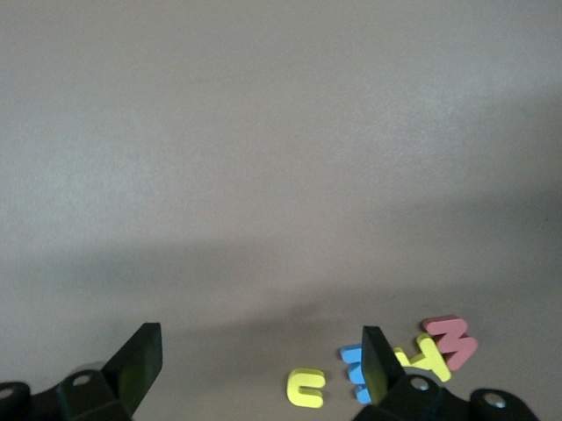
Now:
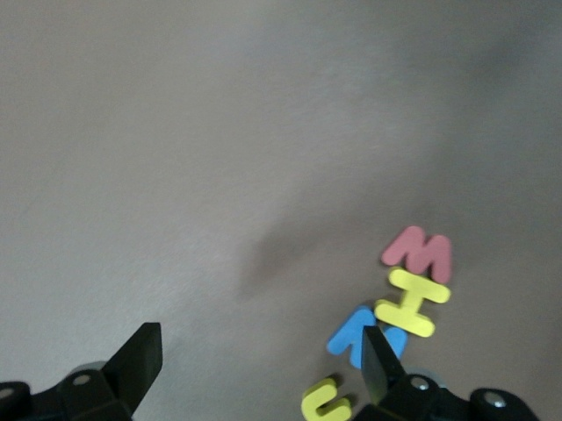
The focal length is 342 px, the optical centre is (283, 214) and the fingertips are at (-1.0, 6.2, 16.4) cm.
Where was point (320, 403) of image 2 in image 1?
[305, 384]
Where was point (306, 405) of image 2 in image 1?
[294, 379]
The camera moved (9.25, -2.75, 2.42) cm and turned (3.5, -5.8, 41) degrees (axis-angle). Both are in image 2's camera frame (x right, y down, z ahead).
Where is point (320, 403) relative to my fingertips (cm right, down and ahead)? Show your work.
Match in image 1: (305, 384)
Lens distortion: small
Without the rotation = (305, 384) rotated by (-3.5, 5.8, -41) degrees = (459, 342)
Shift in x = 459 - 320 = 139 px
Pixels from centre = 459 - 283 = 176 px
Depth = (focal length × move right - pixels from centre × move ahead) / shift = (342 × 9.25 - 176 × 2.42) / 139 = (3163.5 - 425.92) / 139 = 2737.58 / 139 = 19.7 cm
Right of the camera ≈ 2.1 cm
Down from the camera ≈ 11.1 cm
Offset = (right, down, depth) - fingertips = (2.1, 11.1, 19.7) - (-1.0, 6.2, 16.4) = (3.1, 4.9, 3.3) cm
Between the fingers? no
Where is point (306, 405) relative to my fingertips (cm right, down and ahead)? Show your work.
Match in image 1: (294, 379)
Lens distortion: small
Without the rotation = (294, 379) rotated by (-3.5, 5.8, -41) degrees = (446, 345)
Shift in x = 446 - 306 = 140 px
Pixels from centre = 446 - 283 = 163 px
Depth = (focal length × move right - pixels from centre × move ahead) / shift = (342 × 9.25 - 163 × 2.42) / 140 = (3163.5 - 394.46) / 140 = 2769.04 / 140 = 19.8 cm
Right of the camera ≈ 1.4 cm
Down from the camera ≈ 11.2 cm
Offset = (right, down, depth) - fingertips = (1.4, 11.2, 19.8) - (-1.0, 6.2, 16.4) = (2.4, 5.0, 3.4) cm
Between the fingers? no
